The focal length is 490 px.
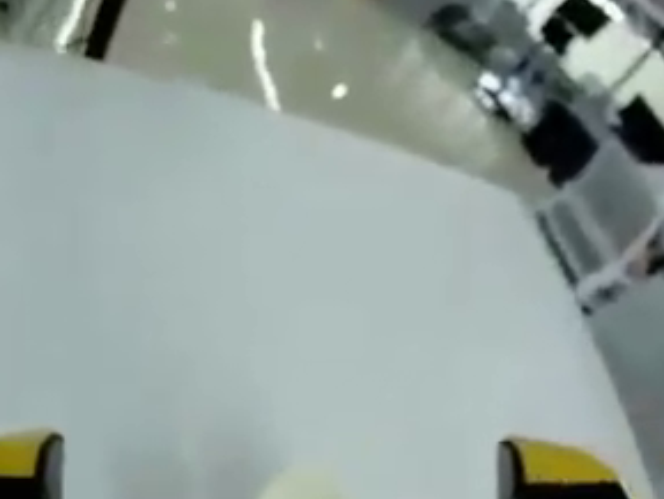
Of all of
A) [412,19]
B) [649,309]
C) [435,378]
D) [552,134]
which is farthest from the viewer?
[412,19]

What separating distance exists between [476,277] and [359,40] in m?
3.608

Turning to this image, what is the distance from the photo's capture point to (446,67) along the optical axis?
4725 mm

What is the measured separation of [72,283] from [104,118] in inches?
7.49

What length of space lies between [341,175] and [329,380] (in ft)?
0.914

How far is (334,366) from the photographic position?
1.330 feet

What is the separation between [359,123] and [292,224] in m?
2.517

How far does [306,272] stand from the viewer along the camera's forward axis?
45.6cm

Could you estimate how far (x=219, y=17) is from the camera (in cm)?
273.1

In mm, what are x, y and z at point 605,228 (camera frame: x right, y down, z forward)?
(1179, -76, 1866)

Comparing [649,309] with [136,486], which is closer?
[136,486]

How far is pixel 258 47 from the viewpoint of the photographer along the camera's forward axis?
2.754 meters

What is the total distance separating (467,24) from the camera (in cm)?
494.3

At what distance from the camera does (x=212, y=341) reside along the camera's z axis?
1.151 feet

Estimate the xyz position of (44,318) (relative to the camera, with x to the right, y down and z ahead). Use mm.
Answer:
(-187, 48, 280)

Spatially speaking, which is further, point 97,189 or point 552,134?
point 552,134

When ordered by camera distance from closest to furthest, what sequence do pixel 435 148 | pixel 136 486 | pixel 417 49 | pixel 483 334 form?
pixel 136 486 → pixel 483 334 → pixel 435 148 → pixel 417 49

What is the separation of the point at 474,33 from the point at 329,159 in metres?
5.258

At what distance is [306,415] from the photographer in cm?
36.1

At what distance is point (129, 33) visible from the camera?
2130 mm

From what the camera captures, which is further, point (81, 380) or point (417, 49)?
point (417, 49)

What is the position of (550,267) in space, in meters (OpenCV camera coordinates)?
(0.398, 0.036, 0.828)

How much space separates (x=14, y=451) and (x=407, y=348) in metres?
0.421
